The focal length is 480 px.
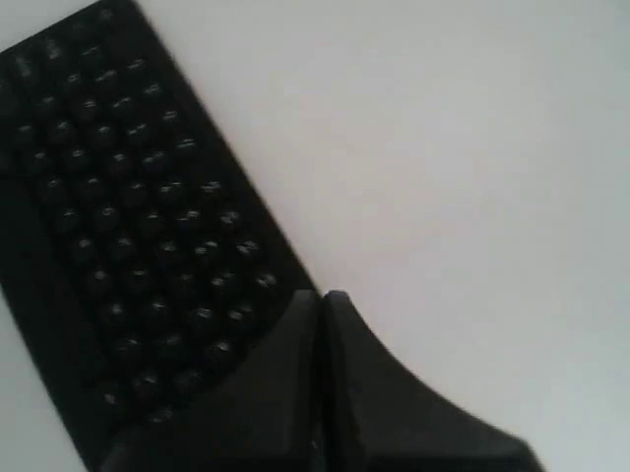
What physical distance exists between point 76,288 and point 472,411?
0.202m

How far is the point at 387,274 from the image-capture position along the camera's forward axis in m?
0.254

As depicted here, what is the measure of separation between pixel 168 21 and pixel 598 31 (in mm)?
254

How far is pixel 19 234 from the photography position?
0.827 ft

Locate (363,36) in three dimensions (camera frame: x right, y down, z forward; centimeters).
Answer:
(3.0, -10.8, 29.5)

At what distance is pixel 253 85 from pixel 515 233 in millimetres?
170

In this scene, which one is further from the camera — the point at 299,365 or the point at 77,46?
the point at 77,46

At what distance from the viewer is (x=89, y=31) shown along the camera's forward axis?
0.282 m

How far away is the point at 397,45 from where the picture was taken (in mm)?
292

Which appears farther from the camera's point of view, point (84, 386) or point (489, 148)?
point (489, 148)

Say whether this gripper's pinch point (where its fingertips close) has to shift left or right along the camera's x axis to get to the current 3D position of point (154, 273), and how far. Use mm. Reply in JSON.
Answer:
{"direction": "left", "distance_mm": 81}

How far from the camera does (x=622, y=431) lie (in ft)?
0.745

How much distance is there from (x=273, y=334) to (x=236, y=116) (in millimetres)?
211

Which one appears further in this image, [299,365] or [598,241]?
[598,241]

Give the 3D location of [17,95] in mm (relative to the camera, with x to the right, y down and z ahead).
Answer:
(-165, -67, 272)

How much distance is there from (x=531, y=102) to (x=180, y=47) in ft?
0.684

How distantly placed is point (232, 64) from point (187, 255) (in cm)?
12.2

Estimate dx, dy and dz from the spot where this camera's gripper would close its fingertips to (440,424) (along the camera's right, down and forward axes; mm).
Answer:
(14, -8, -59)

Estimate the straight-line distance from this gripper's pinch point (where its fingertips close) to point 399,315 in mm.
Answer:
136

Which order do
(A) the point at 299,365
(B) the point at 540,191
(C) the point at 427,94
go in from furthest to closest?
(C) the point at 427,94, (B) the point at 540,191, (A) the point at 299,365

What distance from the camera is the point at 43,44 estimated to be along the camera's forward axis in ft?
0.918

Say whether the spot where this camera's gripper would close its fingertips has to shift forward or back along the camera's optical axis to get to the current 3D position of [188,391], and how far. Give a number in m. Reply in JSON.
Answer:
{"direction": "forward", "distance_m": 0.106}

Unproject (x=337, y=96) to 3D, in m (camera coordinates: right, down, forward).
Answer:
(0.013, -0.070, 0.285)

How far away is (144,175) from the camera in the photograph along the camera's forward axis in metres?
0.257

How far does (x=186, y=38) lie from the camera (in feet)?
0.980

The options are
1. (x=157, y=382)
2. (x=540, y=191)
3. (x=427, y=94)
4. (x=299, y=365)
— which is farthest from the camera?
(x=427, y=94)

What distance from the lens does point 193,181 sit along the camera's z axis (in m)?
0.255
